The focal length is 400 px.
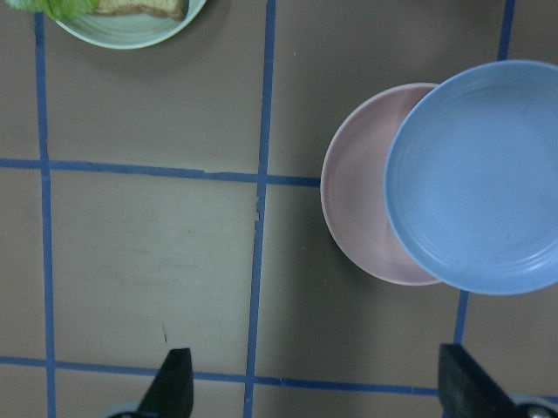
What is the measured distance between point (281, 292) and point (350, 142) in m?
0.188

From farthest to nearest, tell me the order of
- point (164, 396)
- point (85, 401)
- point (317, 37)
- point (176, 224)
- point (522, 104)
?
point (85, 401)
point (176, 224)
point (317, 37)
point (522, 104)
point (164, 396)

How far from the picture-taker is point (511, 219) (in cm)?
41.3

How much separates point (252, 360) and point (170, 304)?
0.119m

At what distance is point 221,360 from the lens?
0.484 m

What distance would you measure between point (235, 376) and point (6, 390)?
11.12 inches

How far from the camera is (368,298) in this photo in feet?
1.547

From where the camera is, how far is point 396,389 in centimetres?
49.0

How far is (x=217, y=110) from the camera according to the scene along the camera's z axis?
0.438 m

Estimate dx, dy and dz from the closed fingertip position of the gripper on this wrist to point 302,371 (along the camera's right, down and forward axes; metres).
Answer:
(0.014, 0.136, 0.326)

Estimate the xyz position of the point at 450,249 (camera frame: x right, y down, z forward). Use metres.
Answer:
(0.174, 0.040, 0.416)

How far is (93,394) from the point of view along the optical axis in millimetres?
491

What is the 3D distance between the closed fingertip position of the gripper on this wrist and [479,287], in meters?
0.290

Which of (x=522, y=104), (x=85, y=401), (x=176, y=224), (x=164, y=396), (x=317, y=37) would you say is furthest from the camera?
(x=85, y=401)

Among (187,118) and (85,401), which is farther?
(85,401)

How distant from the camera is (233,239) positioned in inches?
18.16

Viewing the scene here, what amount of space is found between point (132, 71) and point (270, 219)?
217 mm

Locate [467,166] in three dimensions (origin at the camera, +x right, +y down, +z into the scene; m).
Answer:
(0.188, -0.044, 0.407)

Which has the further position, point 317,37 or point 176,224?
point 176,224

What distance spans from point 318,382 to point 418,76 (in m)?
0.370

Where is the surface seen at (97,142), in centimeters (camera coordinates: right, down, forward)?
(-20.3, -7.5, 44.5)

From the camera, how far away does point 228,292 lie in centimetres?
47.1

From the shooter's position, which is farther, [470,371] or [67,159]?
[67,159]

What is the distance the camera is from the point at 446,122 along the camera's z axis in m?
0.392

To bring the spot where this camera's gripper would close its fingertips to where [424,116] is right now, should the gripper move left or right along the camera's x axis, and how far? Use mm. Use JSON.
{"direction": "right", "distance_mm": 123}

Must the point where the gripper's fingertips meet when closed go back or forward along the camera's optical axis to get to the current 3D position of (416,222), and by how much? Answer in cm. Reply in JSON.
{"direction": "forward", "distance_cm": 25.4}
